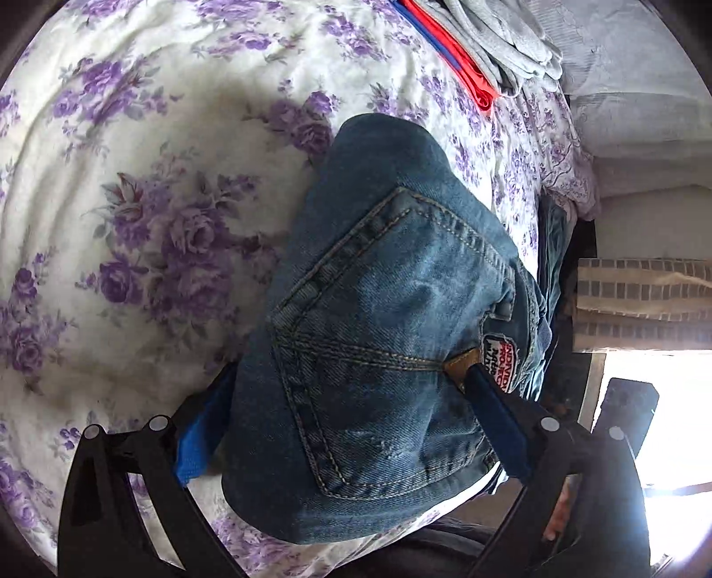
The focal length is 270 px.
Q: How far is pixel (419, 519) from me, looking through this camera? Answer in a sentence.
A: It's roughly 22.5 centimetres from the lens.
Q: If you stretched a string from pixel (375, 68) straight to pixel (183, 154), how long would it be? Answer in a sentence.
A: It comes to 14.9 centimetres.
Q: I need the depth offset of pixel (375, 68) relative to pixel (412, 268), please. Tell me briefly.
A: Just about 6.2 centimetres.
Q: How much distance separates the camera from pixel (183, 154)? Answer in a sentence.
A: I'd estimate 8.1 centimetres.
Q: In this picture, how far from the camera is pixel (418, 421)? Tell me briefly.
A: Approximately 8.4 centimetres.
